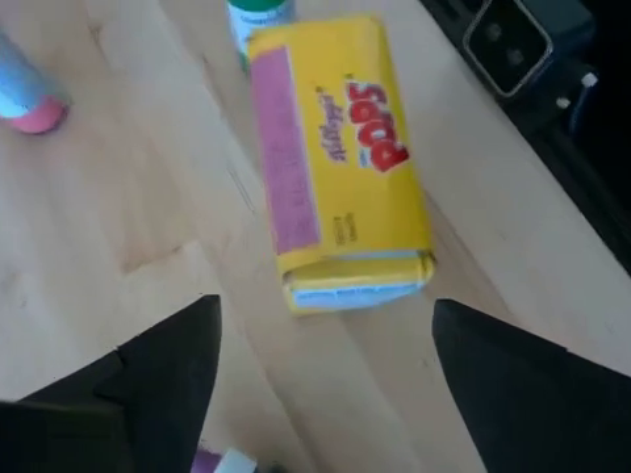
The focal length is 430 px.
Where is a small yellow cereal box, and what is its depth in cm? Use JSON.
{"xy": [349, 224], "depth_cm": 10.3}
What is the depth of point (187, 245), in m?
0.23
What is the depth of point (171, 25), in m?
0.27
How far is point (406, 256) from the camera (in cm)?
10.4
